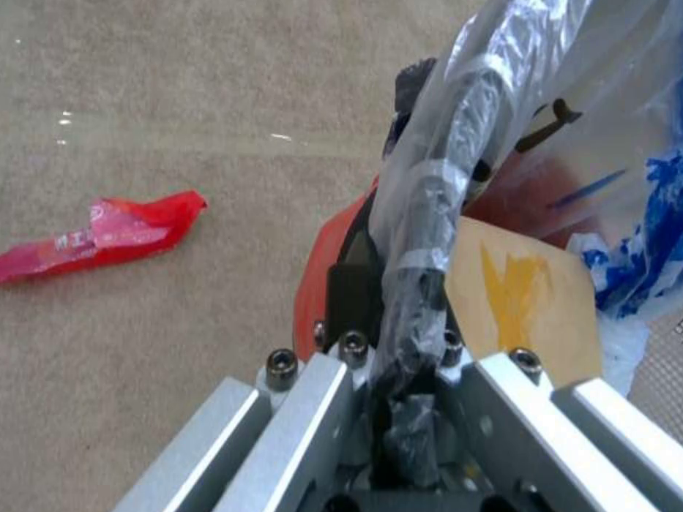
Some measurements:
Would you say the spot at (118, 479) lies more than 18 centimeters from where the camera is? Reply YES or NO.
YES.

what depth is the spot at (213, 86) at
(Unit: centimeters) Just the number.
57.0

The spot at (370, 149) is how far from the camera in centimeters? Just the number.
63.2

Distance from the spot at (195, 382) to the spot at (228, 196) in centimeters? Just the number.
20.0

How far is the spot at (213, 86) to the spot at (256, 146) in centimeters? Just the number.
10.5

